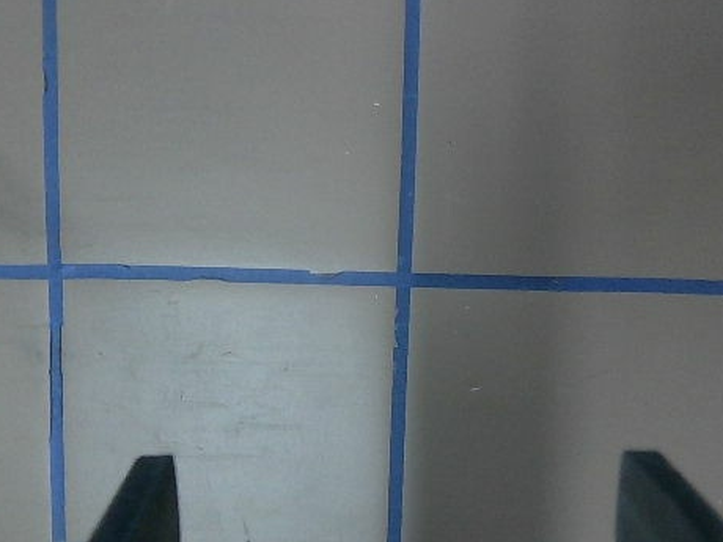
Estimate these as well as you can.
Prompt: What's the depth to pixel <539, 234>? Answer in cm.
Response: 48.9 cm

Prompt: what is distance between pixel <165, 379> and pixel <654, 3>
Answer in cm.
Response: 40.5 cm

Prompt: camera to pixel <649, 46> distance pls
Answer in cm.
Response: 47.6 cm

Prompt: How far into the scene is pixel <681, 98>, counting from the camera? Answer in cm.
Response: 47.8 cm

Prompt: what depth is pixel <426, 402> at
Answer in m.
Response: 0.503 m

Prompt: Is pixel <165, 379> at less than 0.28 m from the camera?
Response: nope

